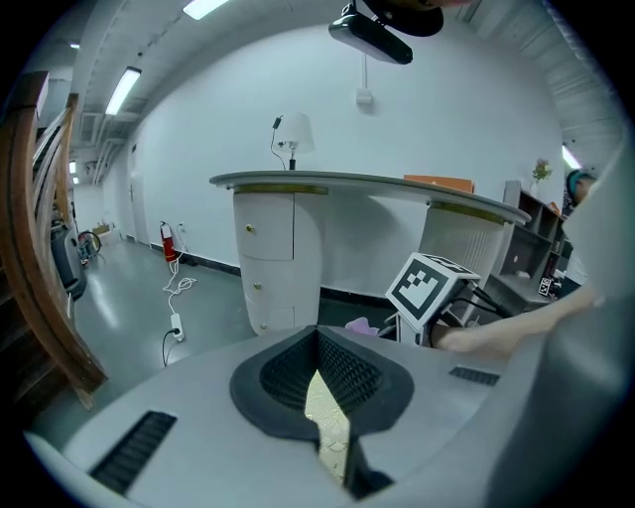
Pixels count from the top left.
Checking: how far is point (251, 228) from my camera right now in millimetres? 448
What distance is the white rounded counter seen at (279, 258) from the camera at in millimetres? 495
How much distance lies between point (188, 297) and the white rounded counter seen at (279, 258), point to point in millimetres? 938
Point (440, 264) or point (395, 168), farther from camera? point (395, 168)
how much further back is point (181, 186) compared to point (345, 384)
Measure in millimetres. 1016
Is the gap between the camera and point (329, 289) smaller than 2000 mm? Reply YES or NO. YES
How far away from the viewer does point (188, 297) sit in millimetres? 876
